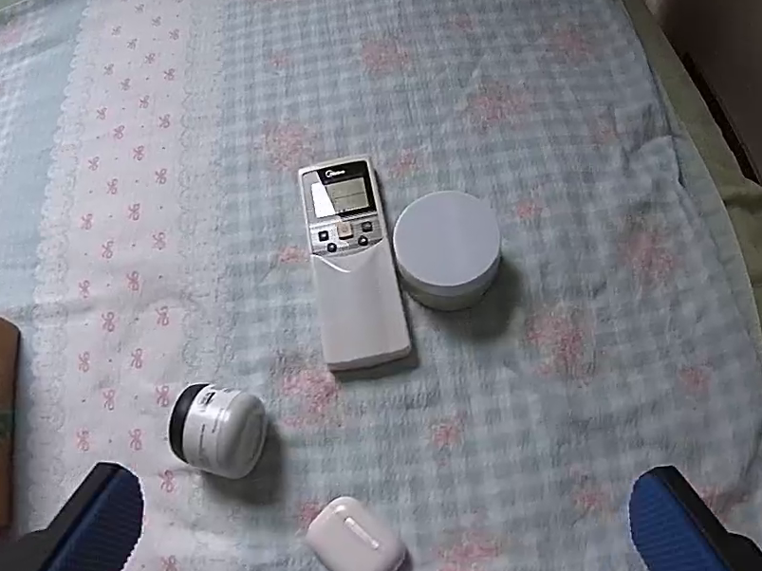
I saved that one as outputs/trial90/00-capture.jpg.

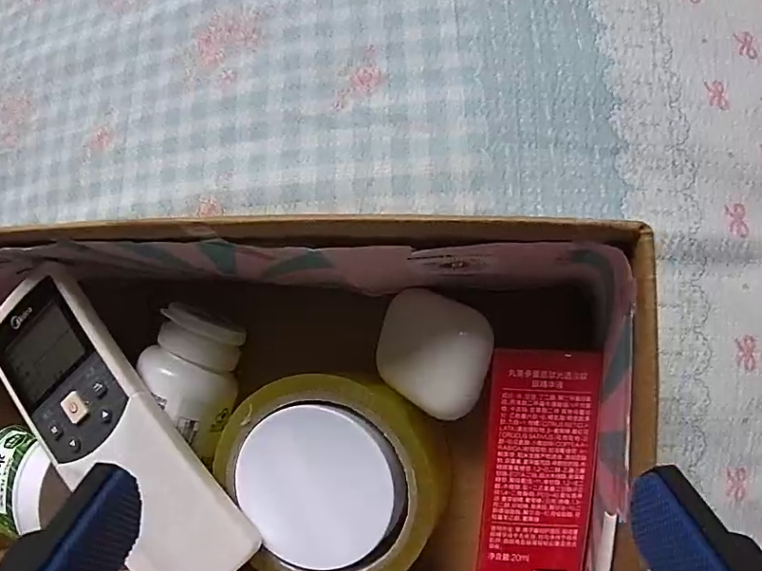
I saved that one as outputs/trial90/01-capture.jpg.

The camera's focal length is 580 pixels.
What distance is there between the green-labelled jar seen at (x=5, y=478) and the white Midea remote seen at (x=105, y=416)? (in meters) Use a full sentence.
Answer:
The green-labelled jar seen at (x=5, y=478) and the white Midea remote seen at (x=105, y=416) sit about 0.076 m from each other.
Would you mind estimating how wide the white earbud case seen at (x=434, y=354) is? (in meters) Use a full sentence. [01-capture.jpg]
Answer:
A grasp on the white earbud case seen at (x=434, y=354) requires a jaw opening of about 0.044 m.
